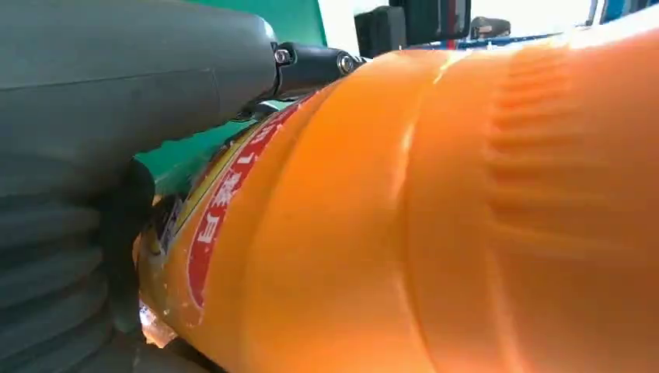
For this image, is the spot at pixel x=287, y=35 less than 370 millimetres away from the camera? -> no
